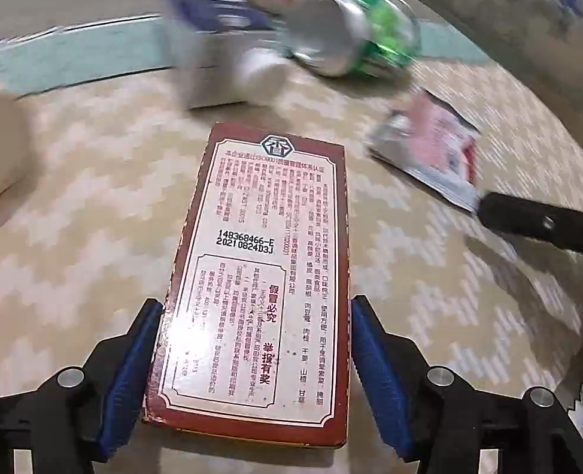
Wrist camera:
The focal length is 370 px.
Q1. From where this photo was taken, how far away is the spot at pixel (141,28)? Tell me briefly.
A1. Somewhere near 224 millimetres.

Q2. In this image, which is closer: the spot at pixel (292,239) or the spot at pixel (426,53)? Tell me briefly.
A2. The spot at pixel (292,239).

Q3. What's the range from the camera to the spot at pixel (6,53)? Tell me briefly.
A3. Looks like 177 millimetres.

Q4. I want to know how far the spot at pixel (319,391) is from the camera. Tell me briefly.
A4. Close to 101 millimetres.

